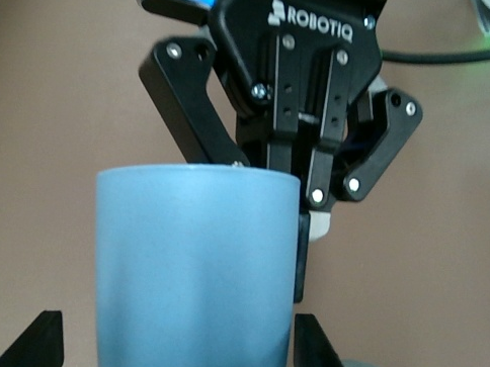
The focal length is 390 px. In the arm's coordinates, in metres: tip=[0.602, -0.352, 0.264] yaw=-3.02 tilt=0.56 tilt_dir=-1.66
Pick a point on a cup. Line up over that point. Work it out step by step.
Cup: pixel (196, 284)
Going straight down, the gripper lands at: (180, 320)
Error right in the picture ~ 0.000 m
Error up in the picture ~ 0.003 m
Picture right, in the arm's axes = (cos(yaw), sin(yaw)) = (cos(-3.02), sin(-3.02)) = (-0.993, -0.121)
Picture up, in the arm's axes = (-sin(yaw), cos(yaw)) = (0.121, -0.993)
Move = error right * picture right + error up * picture up = 0.000 * (-0.993, -0.121) + 0.003 * (0.121, -0.993) = (0.000, -0.003) m
Goal = tip + move = (0.602, -0.352) + (0.000, -0.003) = (0.602, -0.355) m
Distance to move = sqrt(0.000**2 + (-0.003)**2) = 0.003 m
Already lined up (within 0.02 m)? 0.003 < 0.02, so yes
